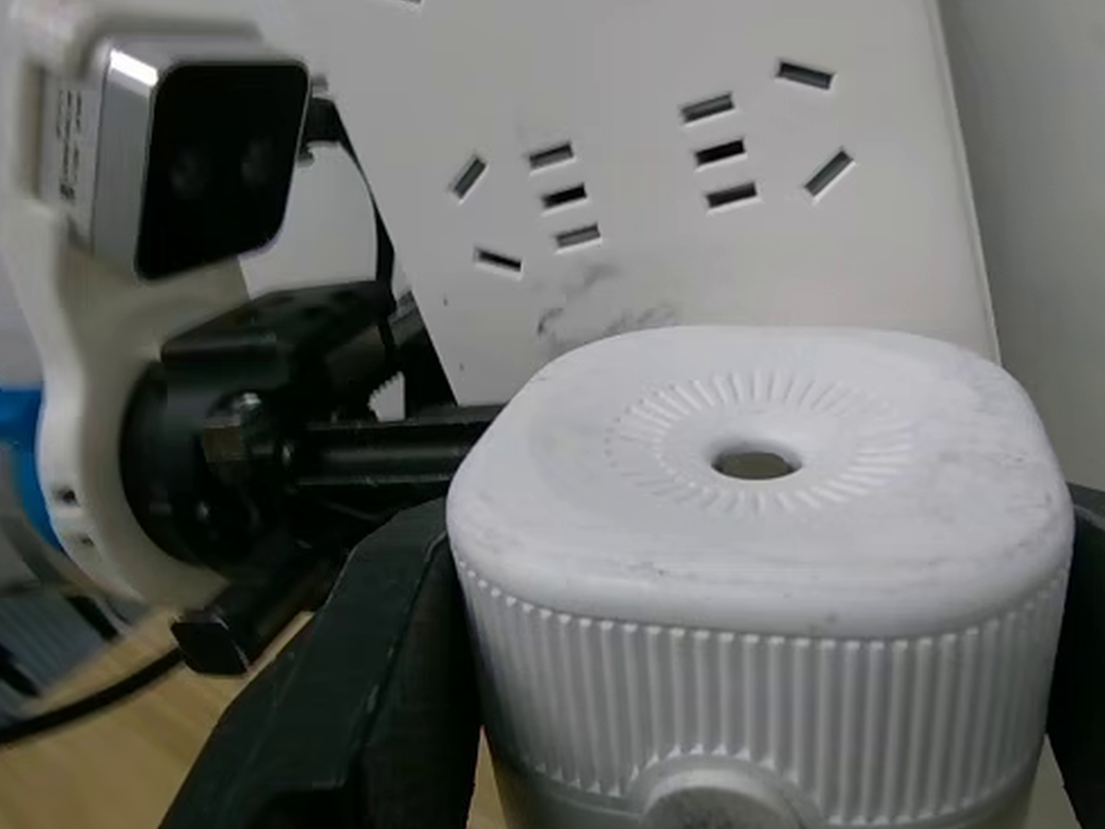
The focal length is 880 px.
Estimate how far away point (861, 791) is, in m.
0.070
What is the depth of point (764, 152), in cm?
11.6
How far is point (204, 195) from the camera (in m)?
0.145
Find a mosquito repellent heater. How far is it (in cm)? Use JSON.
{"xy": [752, 596], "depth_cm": 6.6}
